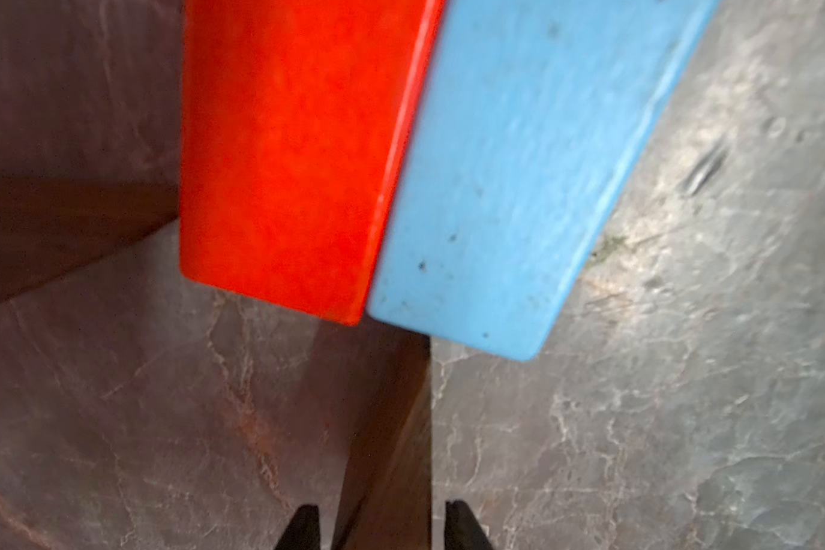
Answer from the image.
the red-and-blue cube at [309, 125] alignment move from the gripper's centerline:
left by 0.01 m / up by 0.08 m
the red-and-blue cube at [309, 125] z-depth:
0.05 m
